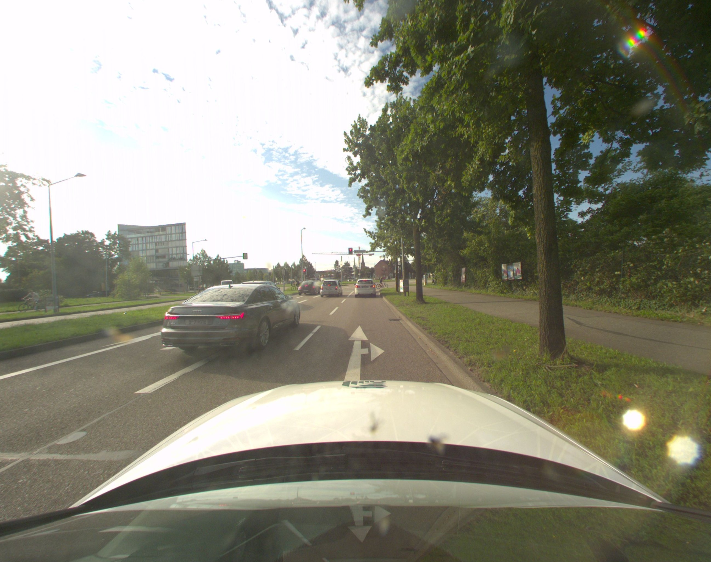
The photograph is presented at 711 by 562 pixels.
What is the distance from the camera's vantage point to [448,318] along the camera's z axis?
9.00m

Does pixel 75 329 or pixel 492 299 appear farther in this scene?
pixel 492 299

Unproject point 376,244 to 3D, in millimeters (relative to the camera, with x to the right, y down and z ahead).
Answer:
(2011, -3459, 25909)

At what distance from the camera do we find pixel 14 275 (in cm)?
6359

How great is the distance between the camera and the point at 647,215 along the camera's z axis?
9028 millimetres

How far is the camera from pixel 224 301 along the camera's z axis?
5.02 m

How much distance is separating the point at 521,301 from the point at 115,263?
84.0 metres

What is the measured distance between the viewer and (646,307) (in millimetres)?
7351

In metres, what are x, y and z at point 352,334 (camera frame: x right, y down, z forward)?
(-0.10, 1.49, 7.49)

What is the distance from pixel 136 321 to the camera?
9.62 metres

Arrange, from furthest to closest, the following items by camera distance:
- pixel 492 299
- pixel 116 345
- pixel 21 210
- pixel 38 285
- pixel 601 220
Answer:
pixel 38 285, pixel 21 210, pixel 492 299, pixel 601 220, pixel 116 345

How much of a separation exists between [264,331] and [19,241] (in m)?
23.5

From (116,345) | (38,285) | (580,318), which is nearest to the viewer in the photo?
(116,345)

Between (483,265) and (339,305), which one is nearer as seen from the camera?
(339,305)

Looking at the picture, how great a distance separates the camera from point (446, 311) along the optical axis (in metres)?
10.7

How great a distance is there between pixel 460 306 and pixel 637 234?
6485 millimetres

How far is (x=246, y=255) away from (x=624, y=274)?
4160cm

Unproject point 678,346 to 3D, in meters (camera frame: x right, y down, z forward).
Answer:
(5.57, 1.12, 4.51)

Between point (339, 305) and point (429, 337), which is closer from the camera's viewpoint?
point (429, 337)

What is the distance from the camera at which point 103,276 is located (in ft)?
207

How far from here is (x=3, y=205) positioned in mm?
16172

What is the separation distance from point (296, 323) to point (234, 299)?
12.7 feet

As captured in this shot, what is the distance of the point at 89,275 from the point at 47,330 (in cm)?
7095
